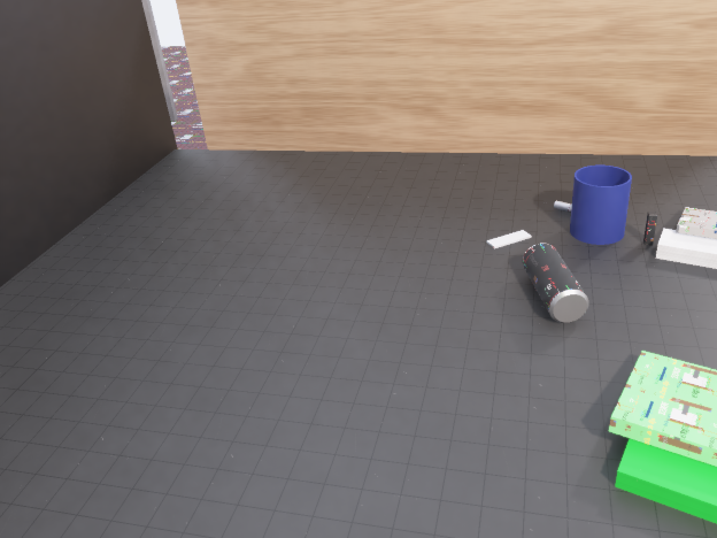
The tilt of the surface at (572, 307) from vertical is 0 degrees.
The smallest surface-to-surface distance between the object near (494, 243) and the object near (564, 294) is 8.9cm.
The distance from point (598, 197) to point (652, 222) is 9.3cm.
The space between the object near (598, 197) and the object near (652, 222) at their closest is 3.1cm.
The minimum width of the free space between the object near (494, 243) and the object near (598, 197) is 6.5cm.
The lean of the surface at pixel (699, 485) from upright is 90 degrees.
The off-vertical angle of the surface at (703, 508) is 1 degree.
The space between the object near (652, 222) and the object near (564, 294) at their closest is 16.3cm.
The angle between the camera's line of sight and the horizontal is 31 degrees.
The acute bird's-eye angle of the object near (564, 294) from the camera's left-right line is 86 degrees.
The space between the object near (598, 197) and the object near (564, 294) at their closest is 10.4cm.
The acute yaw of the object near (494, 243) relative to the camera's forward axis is 70 degrees.
